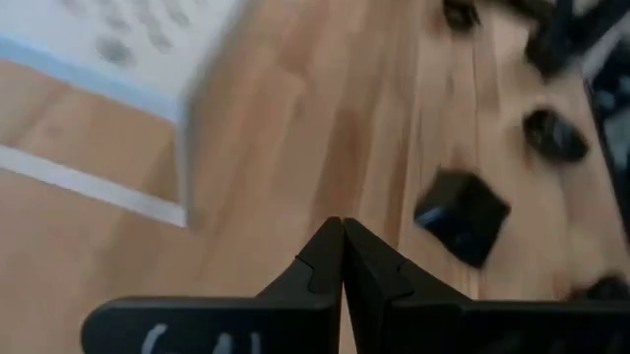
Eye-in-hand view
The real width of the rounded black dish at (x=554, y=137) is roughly 5.5 centimeters.
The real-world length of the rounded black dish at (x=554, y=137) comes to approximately 9.1 centimeters.
